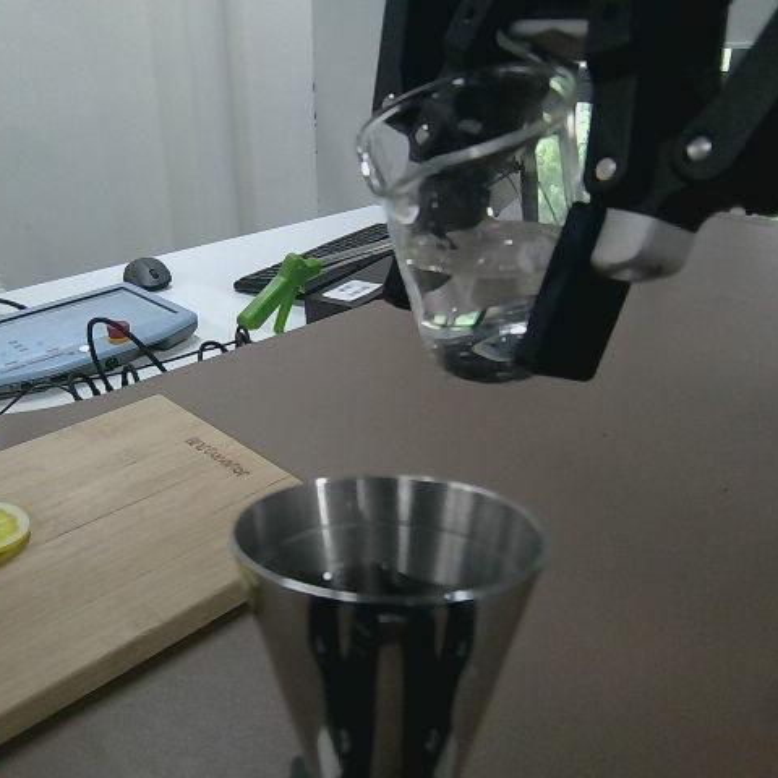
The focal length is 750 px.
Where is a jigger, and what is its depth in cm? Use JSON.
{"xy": [388, 582], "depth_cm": 22.4}
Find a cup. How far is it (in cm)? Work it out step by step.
Pixel: (470, 169)
Endpoints: (464, 73), (482, 380)
Size in pixels = √((482 - 464)² + (380 - 73)²) = 308 px
Real size ≈ 6.9 cm
Depth = focal length × real size / size in pixels = 750 × 6.9 / 308 = 16.8 cm
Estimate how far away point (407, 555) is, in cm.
23.2
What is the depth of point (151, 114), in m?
2.71
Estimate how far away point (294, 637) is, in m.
0.16
